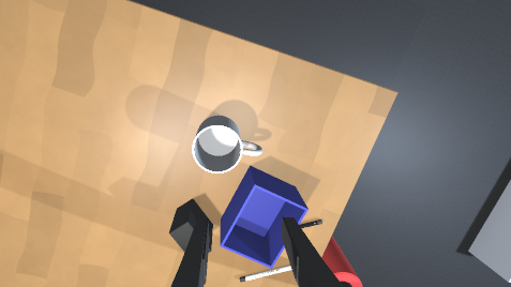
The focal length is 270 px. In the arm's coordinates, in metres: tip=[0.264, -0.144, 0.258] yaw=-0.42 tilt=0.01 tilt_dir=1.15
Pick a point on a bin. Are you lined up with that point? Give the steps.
Bin: at (259, 216)
Going straight down, the gripper lands at: (230, 116)
Error right in the image ≈ 0.051 m
Error up in the image ≈ -0.198 m
Image right, in the arm's axes = (cos(yaw), sin(yaw)) = (cos(-0.42), sin(-0.42)) = (0.913, -0.408)
Image up, in the arm's axes = (-sin(yaw), cos(yaw)) = (0.408, 0.913)
Move = error right × image right + error up × image up = 0.051 × (0.913, -0.408) + (-0.198) × (0.408, 0.913) = (-0.034, -0.202) m
Target = tip + move = (0.264, -0.144) + (-0.034, -0.202) = (0.230, -0.346) m
Length of the move = √((-0.034)² + (-0.202)²) = 0.205 m
Lined up (within 0.02 m)? 0.205 ≥ 0.02, so no
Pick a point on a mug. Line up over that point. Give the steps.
Mug: at (221, 145)
Going straight down, the gripper lands at: (230, 116)
Error right in the image ≈ -0.019 m
Error up in the image ≈ -0.051 m
Image right, in the arm's axes = (cos(yaw), sin(yaw)) = (cos(-0.42), sin(-0.42)) = (0.913, -0.408)
Image up, in the arm's axes = (-sin(yaw), cos(yaw)) = (0.408, 0.913)
Move = error right × image right + error up × image up = -0.019 × (0.913, -0.408) + (-0.051) × (0.408, 0.913) = (-0.038, -0.039) m
Target = tip + move = (0.264, -0.144) + (-0.038, -0.039) = (0.226, -0.183) m
Length of the move = √((-0.038)² + (-0.039)²) = 0.054 m
Already lined up (within 0.02 m)? 0.054 ≥ 0.02, so no
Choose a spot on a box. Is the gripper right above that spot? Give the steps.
Box: at (186, 224)
Going straight down, the gripper lands at: (230, 116)
Error right in the image ≈ -0.077 m
Error up in the image ≈ -0.161 m
Image right, in the arm's axes = (cos(yaw), sin(yaw)) = (cos(-0.42), sin(-0.42)) = (0.913, -0.408)
Image up, in the arm's axes = (-sin(yaw), cos(yaw)) = (0.408, 0.913)
Move = error right × image right + error up × image up = -0.077 × (0.913, -0.408) + (-0.161) × (0.408, 0.913) = (-0.136, -0.116) m
Target = tip + move = (0.264, -0.144) + (-0.136, -0.116) = (0.128, -0.260) m
Length of the move = √((-0.136)² + (-0.116)²) = 0.179 m
Lined up (within 0.02 m)? 0.179 ≥ 0.02, so no
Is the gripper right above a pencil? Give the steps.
Pencil: at (311, 224)
Going straight down, the gripper lands at: (230, 116)
Error right in the image ≈ 0.150 m
Error up in the image ≈ -0.215 m
Image right, in the arm's axes = (cos(yaw), sin(yaw)) = (cos(-0.42), sin(-0.42)) = (0.913, -0.408)
Image up, in the arm's axes = (-sin(yaw), cos(yaw)) = (0.408, 0.913)
Move = error right × image right + error up × image up = 0.150 × (0.913, -0.408) + (-0.215) × (0.408, 0.913) = (0.049, -0.257) m
Target = tip + move = (0.264, -0.144) + (0.049, -0.257) = (0.313, -0.401) m
Length of the move = √(0.049² + (-0.257)²) = 0.262 m
Lined up (within 0.02 m)? 0.262 ≥ 0.02, so no
